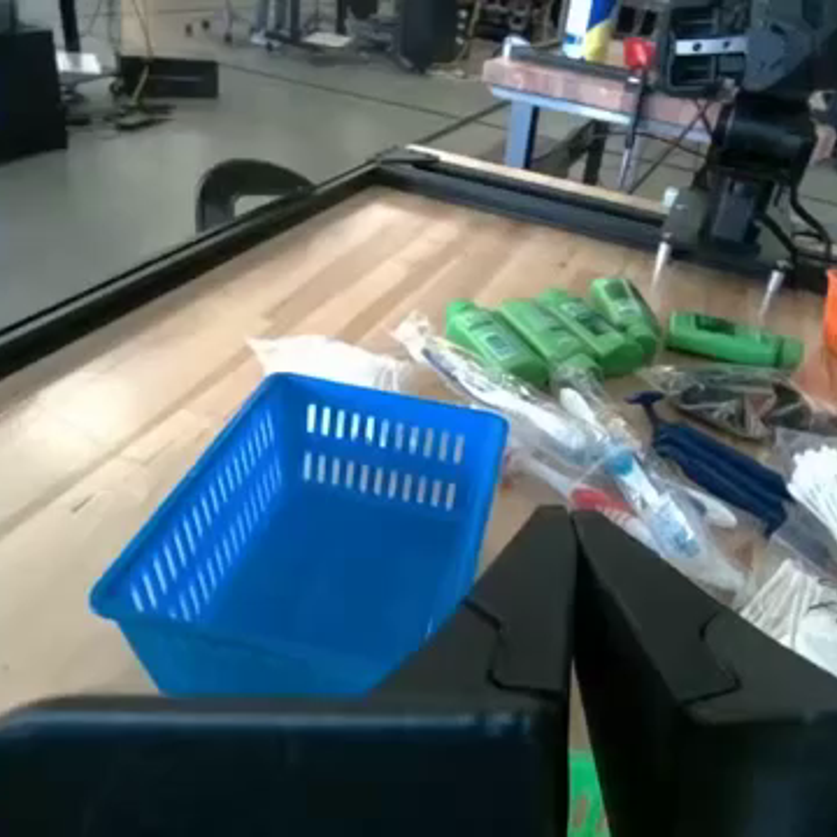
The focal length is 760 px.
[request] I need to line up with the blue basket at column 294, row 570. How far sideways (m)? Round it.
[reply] 0.10 metres left.
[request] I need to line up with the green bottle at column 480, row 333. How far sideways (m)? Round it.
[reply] 0.02 metres left.
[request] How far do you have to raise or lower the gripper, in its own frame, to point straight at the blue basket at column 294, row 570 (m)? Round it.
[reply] Move the gripper 0.11 metres down.
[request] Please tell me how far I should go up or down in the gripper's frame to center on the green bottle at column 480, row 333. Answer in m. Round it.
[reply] Move 0.05 metres down.
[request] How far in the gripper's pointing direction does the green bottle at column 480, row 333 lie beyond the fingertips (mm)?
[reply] 377 millimetres forward.
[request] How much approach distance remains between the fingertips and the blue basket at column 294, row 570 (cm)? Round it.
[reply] Something like 18 centimetres.
